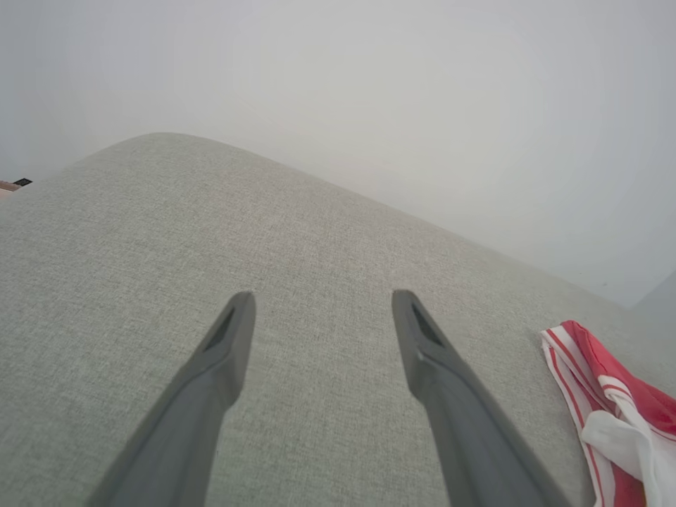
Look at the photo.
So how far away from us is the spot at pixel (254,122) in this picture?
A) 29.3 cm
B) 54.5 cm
B) 54.5 cm
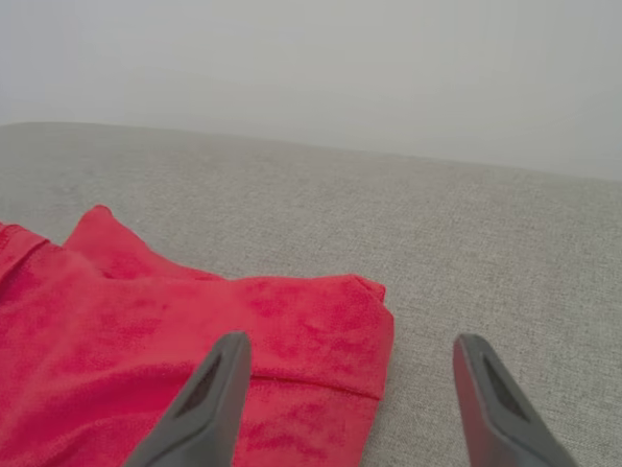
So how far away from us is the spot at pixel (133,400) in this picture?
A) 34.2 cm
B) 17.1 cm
B) 17.1 cm
